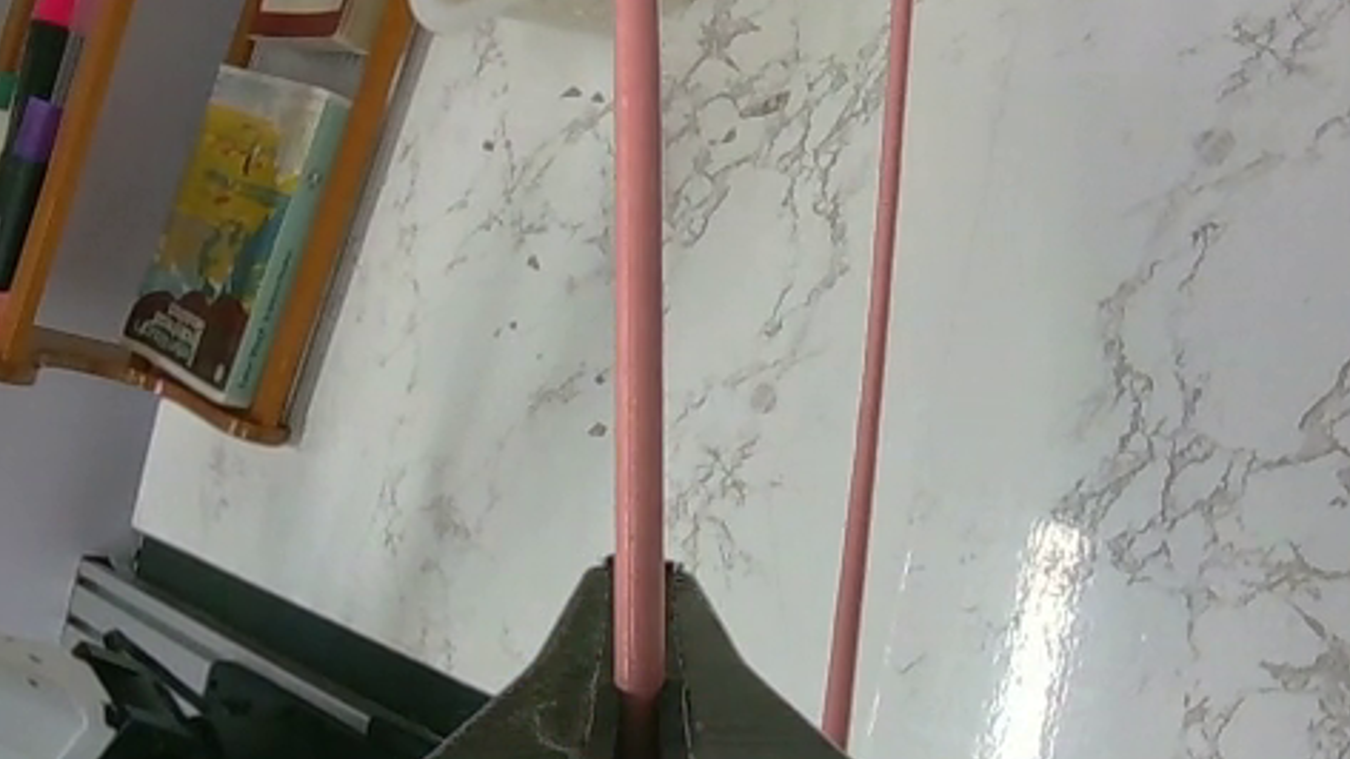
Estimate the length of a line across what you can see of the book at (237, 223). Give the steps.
Actual size ≈ 19.8 cm
Endpoints: (182, 382), (287, 80)
Apparent size = √((287 - 182)² + (382 - 80)²) = 320 px
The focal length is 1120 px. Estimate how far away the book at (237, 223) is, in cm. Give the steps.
Distance from the camera = focal length · actual size / apparent size = 1120 · 19.8 / 320 = 69.3 cm
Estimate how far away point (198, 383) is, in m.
0.69
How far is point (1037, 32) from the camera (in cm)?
43.0
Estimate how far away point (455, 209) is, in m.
0.63
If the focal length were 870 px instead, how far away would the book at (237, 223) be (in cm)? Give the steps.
Distance from the camera = focal length · actual size / apparent size = 870 · 19.8 / 320 = 53.8 cm
